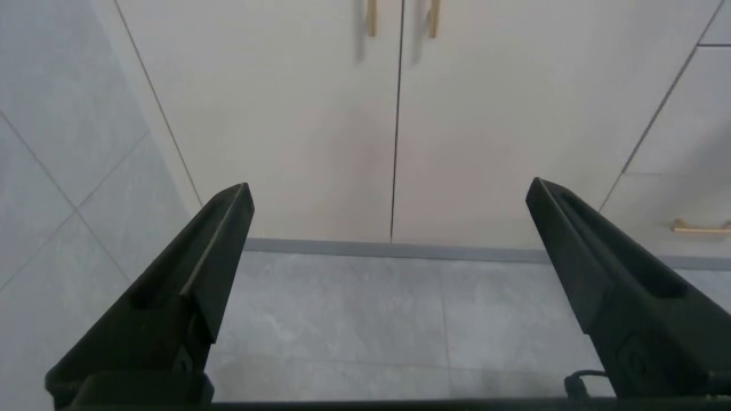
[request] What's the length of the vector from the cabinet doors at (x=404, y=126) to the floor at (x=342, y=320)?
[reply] ~473 mm
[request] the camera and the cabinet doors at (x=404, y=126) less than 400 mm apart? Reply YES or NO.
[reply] NO
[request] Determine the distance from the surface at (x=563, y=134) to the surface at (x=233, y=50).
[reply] ~555 mm
